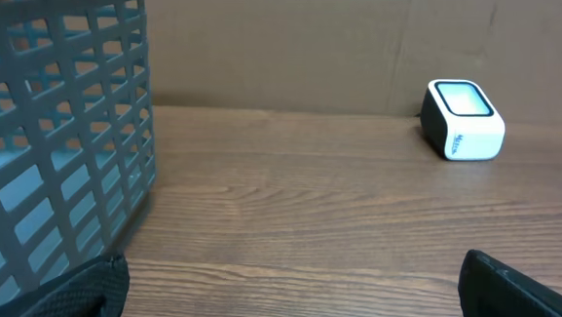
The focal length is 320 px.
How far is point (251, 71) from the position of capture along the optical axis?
0.598m

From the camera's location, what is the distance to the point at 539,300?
0.062 metres

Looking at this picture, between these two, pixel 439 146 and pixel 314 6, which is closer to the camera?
pixel 439 146

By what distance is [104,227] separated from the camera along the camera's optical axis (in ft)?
0.836

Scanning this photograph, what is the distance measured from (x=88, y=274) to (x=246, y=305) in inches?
8.30

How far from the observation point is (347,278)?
28.9cm

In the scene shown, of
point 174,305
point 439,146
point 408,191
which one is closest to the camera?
point 174,305

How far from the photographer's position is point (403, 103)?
1.987ft

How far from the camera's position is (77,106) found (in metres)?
0.203

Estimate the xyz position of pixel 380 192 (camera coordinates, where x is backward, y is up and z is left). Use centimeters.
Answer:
(-40.1, -4.4, -12.7)

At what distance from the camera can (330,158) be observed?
0.472 meters

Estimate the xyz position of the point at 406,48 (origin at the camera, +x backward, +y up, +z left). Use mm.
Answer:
(-555, 196, -225)

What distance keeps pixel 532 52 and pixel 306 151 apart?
0.447 meters

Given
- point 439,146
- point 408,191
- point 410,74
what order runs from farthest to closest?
point 410,74, point 439,146, point 408,191

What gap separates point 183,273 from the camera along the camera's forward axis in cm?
29.0

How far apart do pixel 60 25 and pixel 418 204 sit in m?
0.380

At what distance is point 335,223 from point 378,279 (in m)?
0.079

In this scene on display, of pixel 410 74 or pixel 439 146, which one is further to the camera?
pixel 410 74

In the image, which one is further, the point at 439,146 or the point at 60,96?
the point at 439,146

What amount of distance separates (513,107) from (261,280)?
1.961 ft

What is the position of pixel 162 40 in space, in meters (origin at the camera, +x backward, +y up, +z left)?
(-0.580, 0.216, 0.217)

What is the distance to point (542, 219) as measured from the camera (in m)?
0.364

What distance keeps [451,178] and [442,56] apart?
25.0 centimetres
